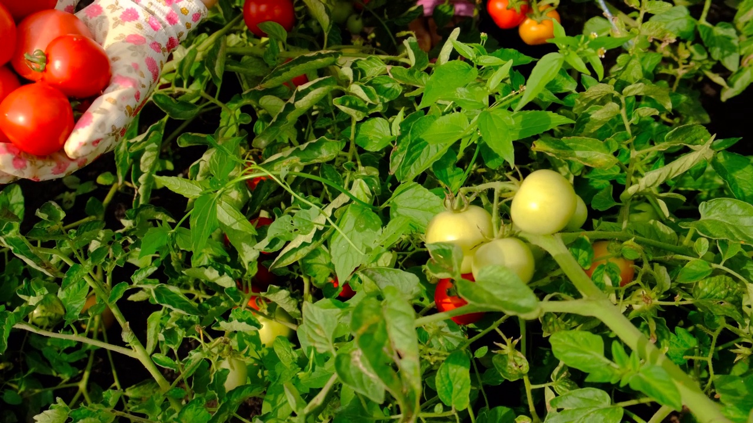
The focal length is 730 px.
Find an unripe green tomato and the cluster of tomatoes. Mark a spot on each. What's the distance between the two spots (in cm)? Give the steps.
Unripe green tomato: at (462, 231), depth: about 52.6 cm
Cluster of tomatoes: at (514, 254), depth: about 50.5 cm
Gap across the image: about 3.7 cm
Depth gap = 52.6 - 50.5 = 2.1 cm
Straight-line distance = sqrt(gap across the image^2 + depth gap^2) = sqrt(3.7^2 + 2.1^2) = 4.3 cm
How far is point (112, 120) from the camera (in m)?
0.64
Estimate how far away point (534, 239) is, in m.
0.52
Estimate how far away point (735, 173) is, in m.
0.61
